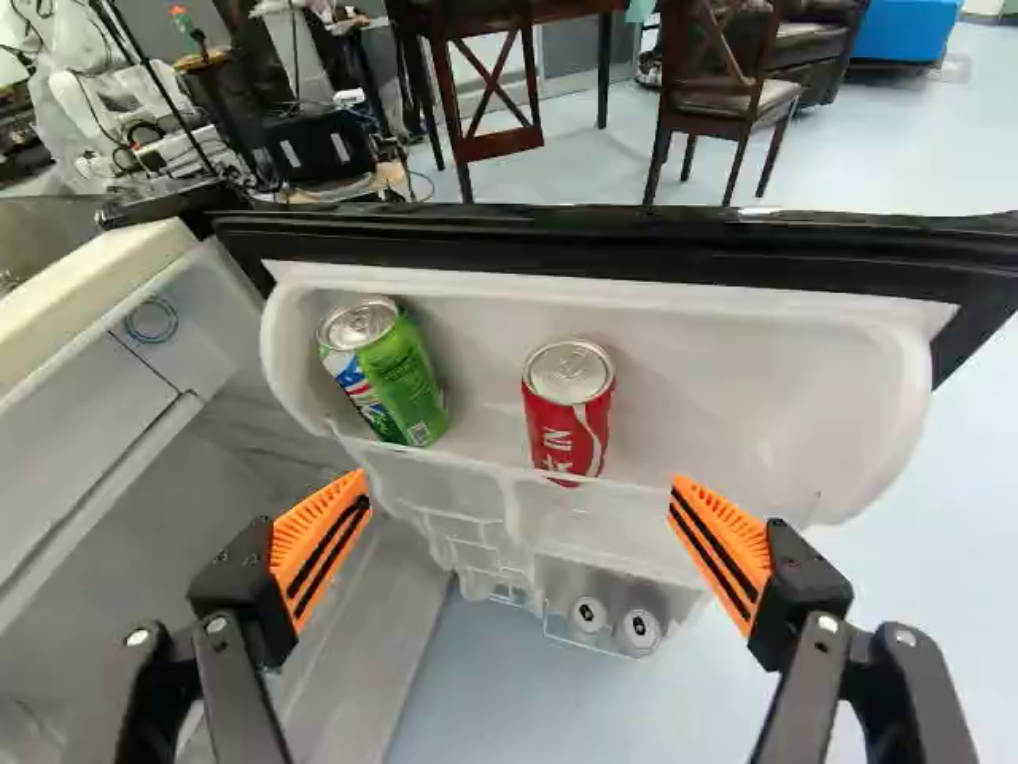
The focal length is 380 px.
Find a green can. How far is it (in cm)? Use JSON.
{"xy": [385, 374], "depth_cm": 24.6}
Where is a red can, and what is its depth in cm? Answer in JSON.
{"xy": [568, 417], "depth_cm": 21.8}
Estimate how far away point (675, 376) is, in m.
0.254
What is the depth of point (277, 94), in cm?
193.2
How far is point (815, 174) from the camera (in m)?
1.884
